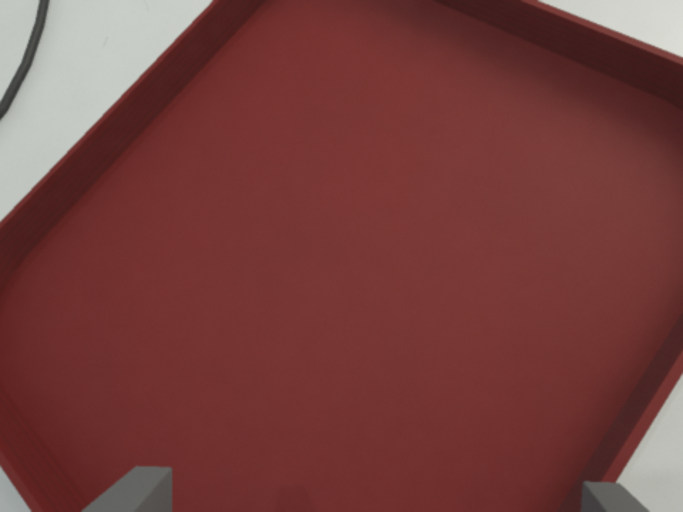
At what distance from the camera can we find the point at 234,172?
0.620 feet

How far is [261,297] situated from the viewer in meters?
0.167

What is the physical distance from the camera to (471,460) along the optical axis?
0.130 metres

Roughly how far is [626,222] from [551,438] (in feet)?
0.258

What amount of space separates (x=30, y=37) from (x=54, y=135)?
7.1 centimetres

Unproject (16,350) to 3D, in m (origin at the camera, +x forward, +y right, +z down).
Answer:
(0.189, -0.135, 0.039)

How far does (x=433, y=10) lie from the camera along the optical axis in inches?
7.45

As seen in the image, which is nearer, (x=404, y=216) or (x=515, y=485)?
(x=515, y=485)

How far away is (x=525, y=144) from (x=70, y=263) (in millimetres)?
199

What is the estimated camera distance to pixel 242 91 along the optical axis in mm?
202

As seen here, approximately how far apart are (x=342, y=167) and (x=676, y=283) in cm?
12.8

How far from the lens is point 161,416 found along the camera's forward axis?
0.163 metres

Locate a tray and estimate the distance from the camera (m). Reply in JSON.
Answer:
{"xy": [364, 263], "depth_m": 0.160}

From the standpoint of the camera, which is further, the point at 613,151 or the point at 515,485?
the point at 613,151

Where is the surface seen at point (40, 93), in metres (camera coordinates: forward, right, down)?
(0.241, -0.160, -0.088)

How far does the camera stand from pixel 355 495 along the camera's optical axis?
0.448 feet

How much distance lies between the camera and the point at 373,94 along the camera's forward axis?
0.183 m

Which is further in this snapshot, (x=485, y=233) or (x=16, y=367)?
(x=16, y=367)
